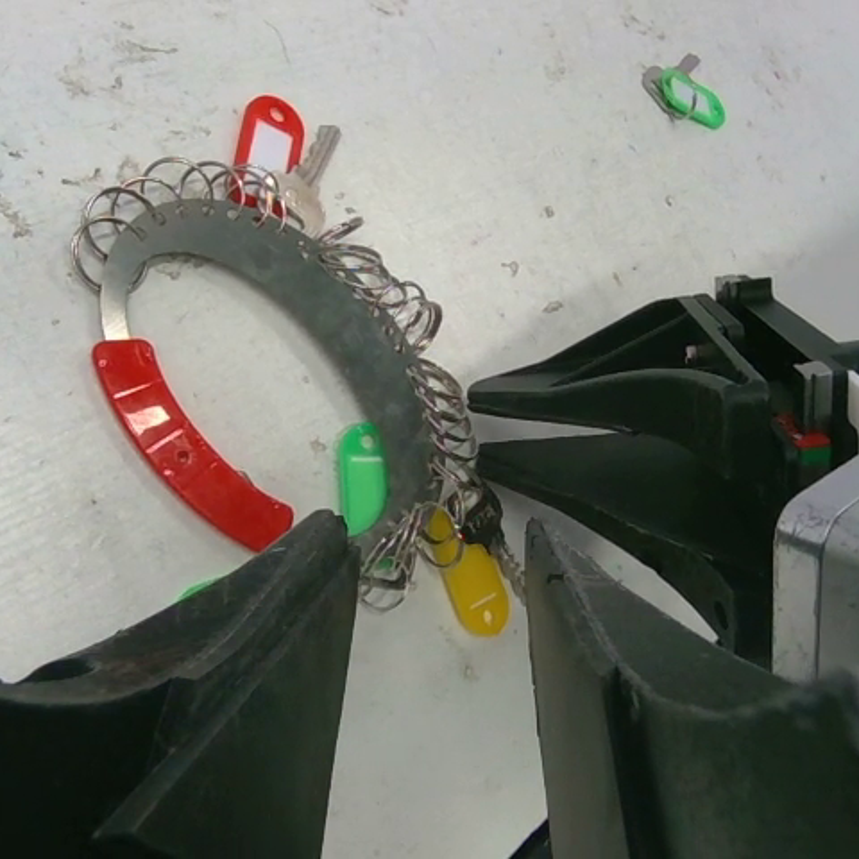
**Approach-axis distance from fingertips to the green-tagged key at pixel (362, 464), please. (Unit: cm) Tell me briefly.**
7.6 centimeters in the pointing direction.

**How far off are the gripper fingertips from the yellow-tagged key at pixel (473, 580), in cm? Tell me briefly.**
About 12.8 centimeters from the yellow-tagged key at pixel (473, 580).

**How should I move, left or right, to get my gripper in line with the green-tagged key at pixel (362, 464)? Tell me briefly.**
Confirmed: left.

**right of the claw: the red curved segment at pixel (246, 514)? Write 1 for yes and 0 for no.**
0

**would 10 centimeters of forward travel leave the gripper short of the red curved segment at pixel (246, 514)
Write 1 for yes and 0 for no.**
0

